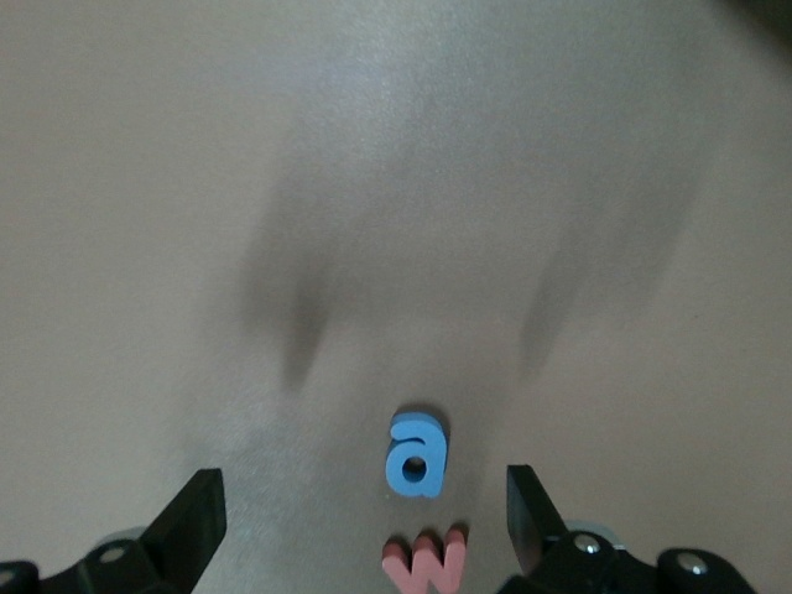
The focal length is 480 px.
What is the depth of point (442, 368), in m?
0.19
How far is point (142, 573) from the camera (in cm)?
9.5
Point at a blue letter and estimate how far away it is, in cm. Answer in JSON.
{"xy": [418, 446], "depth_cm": 19.2}
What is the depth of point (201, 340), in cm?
18.8
